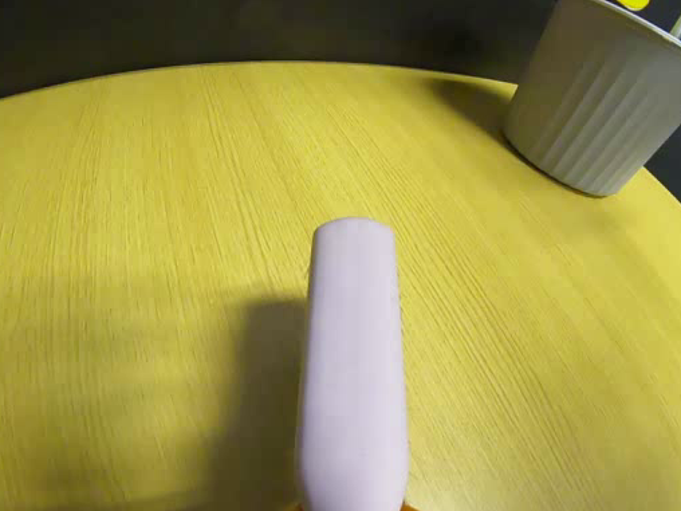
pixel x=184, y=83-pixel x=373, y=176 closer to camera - Pixel x=373, y=176
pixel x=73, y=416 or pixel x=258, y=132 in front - Pixel x=73, y=416
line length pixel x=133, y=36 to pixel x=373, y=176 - 30 cm
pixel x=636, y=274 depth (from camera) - 35 cm
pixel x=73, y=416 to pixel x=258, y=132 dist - 30 cm
